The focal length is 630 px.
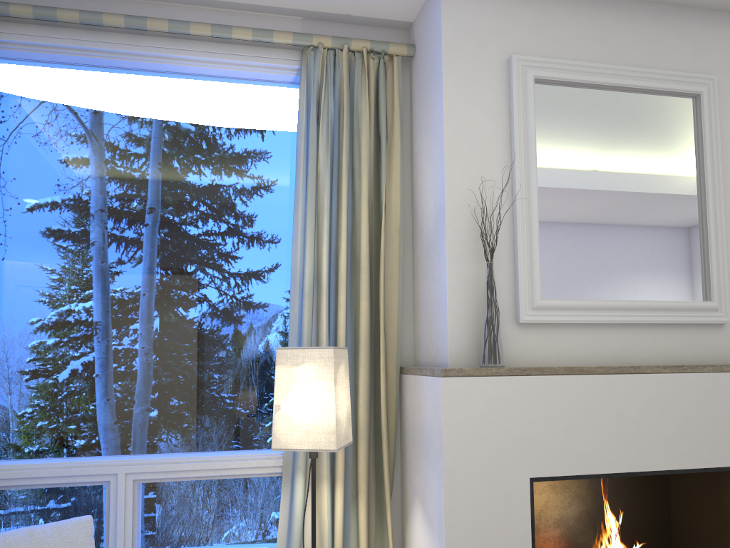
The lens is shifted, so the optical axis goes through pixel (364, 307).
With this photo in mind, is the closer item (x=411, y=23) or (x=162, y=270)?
(x=162, y=270)

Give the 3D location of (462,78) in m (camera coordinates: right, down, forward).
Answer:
(0.34, -0.79, 2.19)

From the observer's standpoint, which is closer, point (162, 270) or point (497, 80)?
point (497, 80)

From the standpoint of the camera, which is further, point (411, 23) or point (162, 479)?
point (411, 23)

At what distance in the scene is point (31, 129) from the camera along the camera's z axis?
7.57ft

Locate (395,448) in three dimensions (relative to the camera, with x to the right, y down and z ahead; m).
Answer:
(0.11, 0.53, 2.38)

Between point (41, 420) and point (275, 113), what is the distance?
1.44 meters

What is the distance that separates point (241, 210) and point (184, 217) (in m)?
0.21

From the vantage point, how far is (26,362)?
2241mm

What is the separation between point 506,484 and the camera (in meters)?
2.00

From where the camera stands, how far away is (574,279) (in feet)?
7.26

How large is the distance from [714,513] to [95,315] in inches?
95.8

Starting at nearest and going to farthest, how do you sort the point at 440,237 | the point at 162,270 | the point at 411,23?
the point at 440,237 < the point at 162,270 < the point at 411,23

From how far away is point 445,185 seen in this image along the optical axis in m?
2.15

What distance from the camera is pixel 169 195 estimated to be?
2.39 m

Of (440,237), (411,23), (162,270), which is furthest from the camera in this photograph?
(411,23)

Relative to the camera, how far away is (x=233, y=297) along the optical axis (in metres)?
2.42

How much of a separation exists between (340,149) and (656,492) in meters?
1.91

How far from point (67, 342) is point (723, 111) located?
2.61 meters

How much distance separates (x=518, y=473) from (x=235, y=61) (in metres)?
1.81

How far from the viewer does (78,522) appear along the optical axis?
72.8 inches

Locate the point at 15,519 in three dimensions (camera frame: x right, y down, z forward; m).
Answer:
(-1.19, 0.72, 2.14)

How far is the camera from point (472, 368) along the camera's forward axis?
201 centimetres
